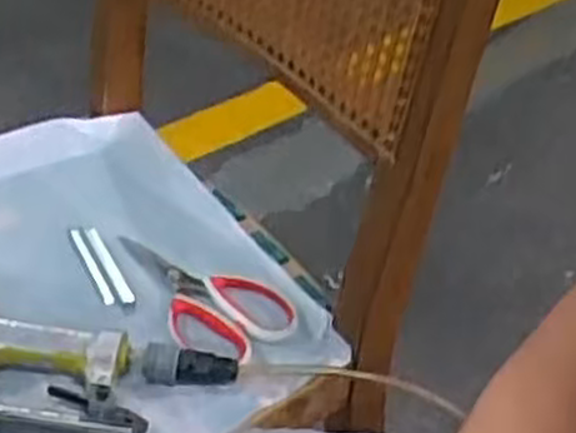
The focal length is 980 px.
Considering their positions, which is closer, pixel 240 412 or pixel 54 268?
pixel 240 412

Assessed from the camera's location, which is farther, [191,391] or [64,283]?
[64,283]

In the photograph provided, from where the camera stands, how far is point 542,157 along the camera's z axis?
1.682 m

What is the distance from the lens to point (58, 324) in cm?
76.1

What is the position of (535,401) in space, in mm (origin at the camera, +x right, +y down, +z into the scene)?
(110, 82, 436)

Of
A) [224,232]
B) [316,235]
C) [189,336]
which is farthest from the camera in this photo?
[316,235]

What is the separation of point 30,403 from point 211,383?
0.442 ft

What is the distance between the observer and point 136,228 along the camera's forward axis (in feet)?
2.881

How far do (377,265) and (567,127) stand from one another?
1074 millimetres

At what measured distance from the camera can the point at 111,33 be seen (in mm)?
987

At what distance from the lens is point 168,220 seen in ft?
2.916

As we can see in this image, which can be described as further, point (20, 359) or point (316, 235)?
point (316, 235)

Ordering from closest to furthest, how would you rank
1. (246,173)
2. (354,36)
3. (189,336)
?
(354,36) < (189,336) < (246,173)

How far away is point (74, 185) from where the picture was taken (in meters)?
0.904

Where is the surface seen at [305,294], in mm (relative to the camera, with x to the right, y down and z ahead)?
(15, 66, 833)

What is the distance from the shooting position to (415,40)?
64.7 centimetres

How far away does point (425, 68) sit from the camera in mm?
654

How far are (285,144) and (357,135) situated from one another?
97.8 cm

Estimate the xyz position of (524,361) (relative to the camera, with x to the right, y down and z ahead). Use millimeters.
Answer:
(108, 66, 449)

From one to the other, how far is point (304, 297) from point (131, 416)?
196 millimetres

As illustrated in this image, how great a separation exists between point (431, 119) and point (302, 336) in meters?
0.230

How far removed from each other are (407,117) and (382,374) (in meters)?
0.217

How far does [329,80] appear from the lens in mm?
742
